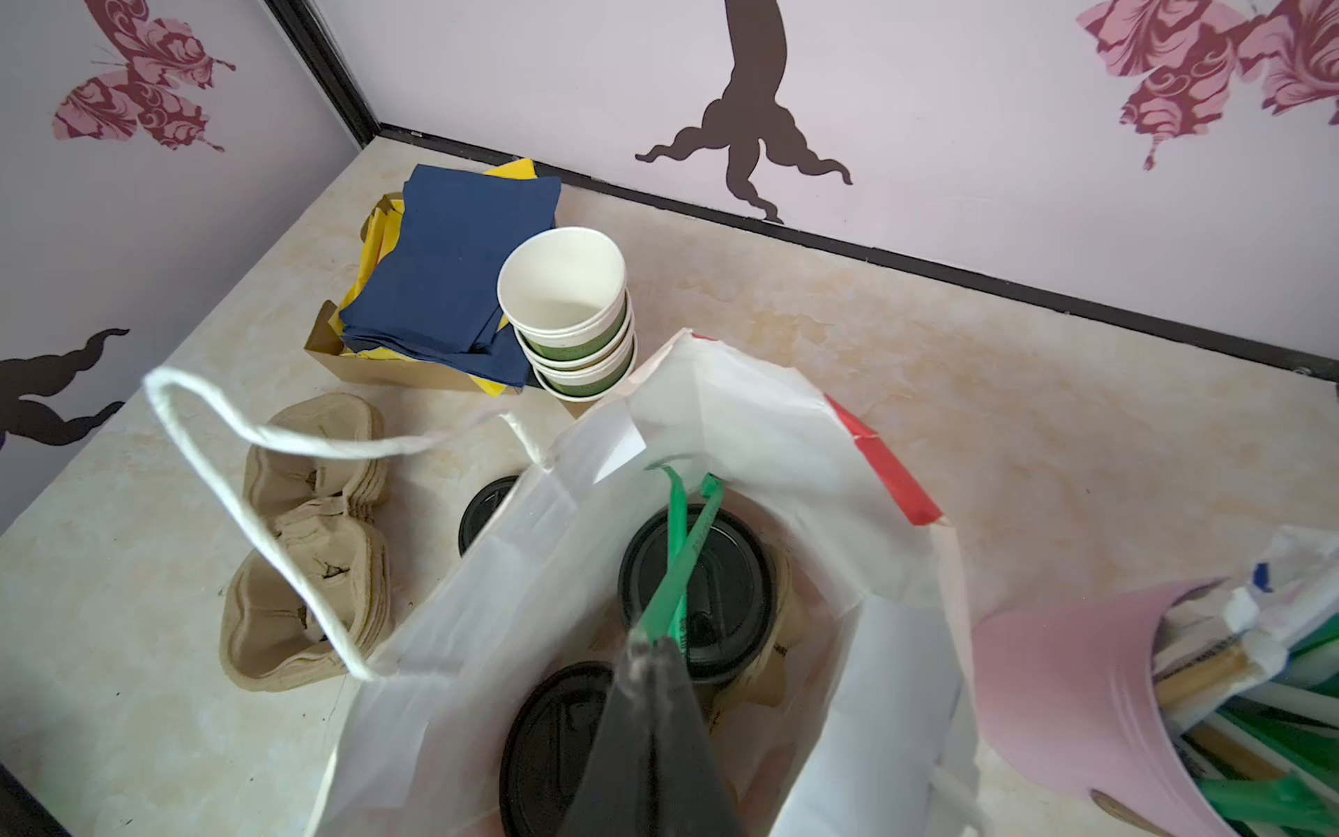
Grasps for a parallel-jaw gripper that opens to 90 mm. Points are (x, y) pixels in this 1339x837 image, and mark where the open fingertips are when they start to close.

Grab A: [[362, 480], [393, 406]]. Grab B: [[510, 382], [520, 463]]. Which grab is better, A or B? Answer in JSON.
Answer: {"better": "A", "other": "slips"}

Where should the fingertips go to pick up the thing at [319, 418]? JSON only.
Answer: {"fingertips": [[324, 474], [384, 405]]}

